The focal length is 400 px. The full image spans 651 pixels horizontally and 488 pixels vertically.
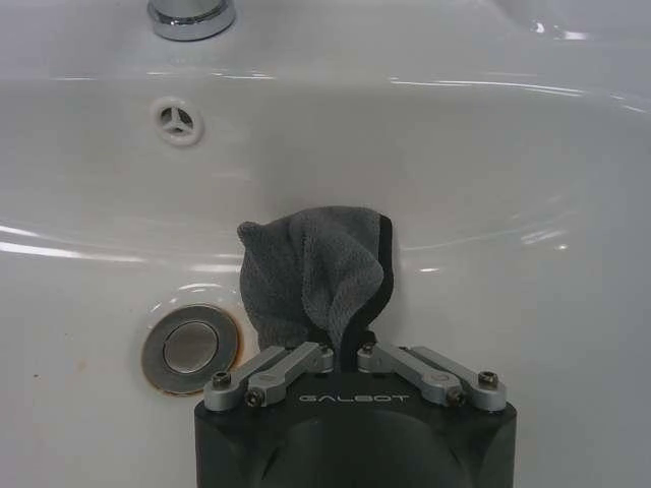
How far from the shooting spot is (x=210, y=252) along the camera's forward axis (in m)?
0.268

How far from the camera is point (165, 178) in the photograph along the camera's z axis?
0.785ft

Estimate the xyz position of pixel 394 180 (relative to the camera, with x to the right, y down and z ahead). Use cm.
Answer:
(4.1, -3.6, 21.8)

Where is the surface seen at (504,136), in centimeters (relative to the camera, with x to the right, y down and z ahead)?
(9.2, -5.5, 19.8)

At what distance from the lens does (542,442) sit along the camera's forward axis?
0.201 meters

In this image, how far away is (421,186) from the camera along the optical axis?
21.7 centimetres

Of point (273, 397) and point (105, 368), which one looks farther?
point (105, 368)

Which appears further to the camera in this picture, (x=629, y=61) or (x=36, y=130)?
(x=36, y=130)

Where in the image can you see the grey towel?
[310,270]

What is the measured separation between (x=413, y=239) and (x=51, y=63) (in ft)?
0.752

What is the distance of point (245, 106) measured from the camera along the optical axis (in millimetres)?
208

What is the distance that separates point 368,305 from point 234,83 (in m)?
0.131

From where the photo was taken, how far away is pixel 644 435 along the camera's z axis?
0.193m

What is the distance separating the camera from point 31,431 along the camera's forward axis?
0.220 metres

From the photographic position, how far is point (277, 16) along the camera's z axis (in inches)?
9.14

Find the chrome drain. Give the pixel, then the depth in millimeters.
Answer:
(191, 349), 246 millimeters

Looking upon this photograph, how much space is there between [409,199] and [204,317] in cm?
14.9

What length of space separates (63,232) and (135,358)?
101mm

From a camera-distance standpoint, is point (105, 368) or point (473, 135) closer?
point (473, 135)
